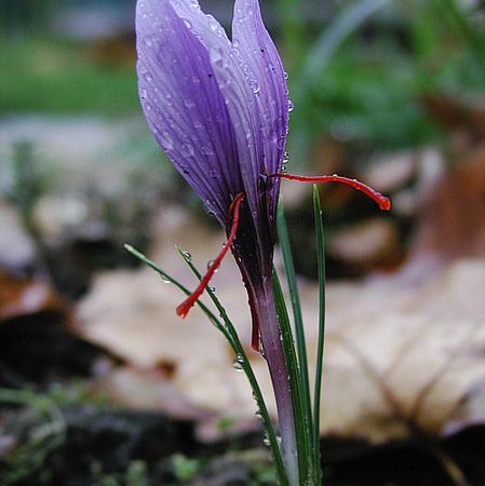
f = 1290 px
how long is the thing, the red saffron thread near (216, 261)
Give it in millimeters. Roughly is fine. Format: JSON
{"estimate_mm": 24}
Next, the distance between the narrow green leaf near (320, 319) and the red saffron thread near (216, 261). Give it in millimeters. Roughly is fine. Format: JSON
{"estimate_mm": 36}
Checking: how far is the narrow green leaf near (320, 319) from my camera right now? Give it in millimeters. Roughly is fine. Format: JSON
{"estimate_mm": 260}
